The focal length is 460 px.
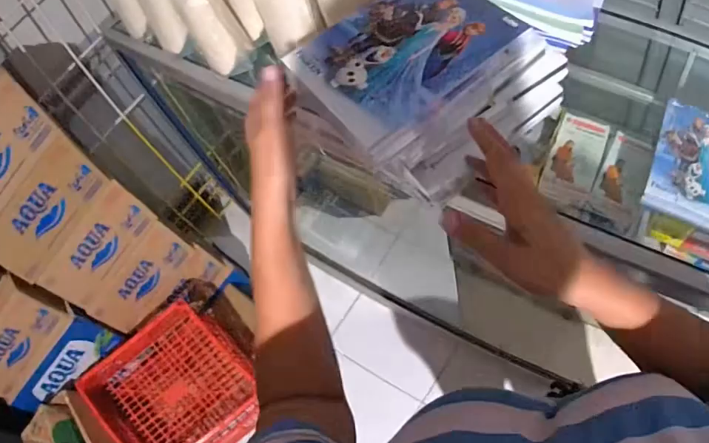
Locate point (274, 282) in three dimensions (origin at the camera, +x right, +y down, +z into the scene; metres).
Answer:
(-0.079, 0.062, 0.449)

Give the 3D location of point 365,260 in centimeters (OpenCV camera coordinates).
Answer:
(3.8, 13.6, 155.9)

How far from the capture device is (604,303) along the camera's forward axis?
317 mm

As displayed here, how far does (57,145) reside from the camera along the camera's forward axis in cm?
87.0

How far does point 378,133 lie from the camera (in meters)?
0.379

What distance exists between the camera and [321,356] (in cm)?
48.0

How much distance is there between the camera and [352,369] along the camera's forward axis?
149.1cm

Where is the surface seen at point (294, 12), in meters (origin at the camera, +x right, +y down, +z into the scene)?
(-0.082, -0.273, 0.555)

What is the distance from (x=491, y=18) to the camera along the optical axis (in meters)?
0.408

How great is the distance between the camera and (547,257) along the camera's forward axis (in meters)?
0.325

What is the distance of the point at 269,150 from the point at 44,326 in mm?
1043

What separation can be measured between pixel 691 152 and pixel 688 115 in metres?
0.081

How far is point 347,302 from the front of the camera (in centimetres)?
167.1

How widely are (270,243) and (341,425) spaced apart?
0.209 m

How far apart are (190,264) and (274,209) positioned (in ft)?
3.531

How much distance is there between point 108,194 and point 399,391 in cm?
106.2

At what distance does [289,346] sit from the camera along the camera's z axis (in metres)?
0.462
